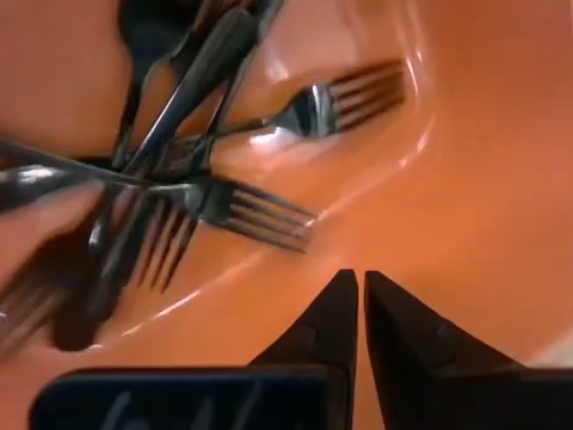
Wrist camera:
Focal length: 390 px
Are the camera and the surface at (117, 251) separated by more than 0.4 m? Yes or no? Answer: No.
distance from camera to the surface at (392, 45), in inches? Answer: 7.2 in, roughly.
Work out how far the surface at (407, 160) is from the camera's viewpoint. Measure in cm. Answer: The depth is 20.7 cm.
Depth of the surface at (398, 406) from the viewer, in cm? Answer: 7.1 cm from the camera.
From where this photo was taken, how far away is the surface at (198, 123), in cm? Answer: Approximately 17.3 cm.
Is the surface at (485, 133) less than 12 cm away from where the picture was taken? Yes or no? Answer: No.
